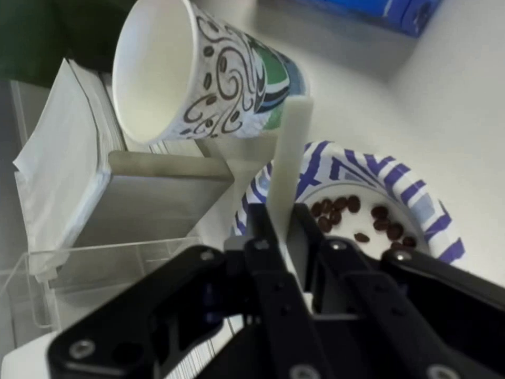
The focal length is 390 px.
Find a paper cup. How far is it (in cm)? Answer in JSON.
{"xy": [204, 83], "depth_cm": 20.1}
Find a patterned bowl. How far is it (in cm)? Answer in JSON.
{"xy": [342, 172], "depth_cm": 23.2}
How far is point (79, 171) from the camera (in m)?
0.290
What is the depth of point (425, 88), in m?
0.216
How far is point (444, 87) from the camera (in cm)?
20.9
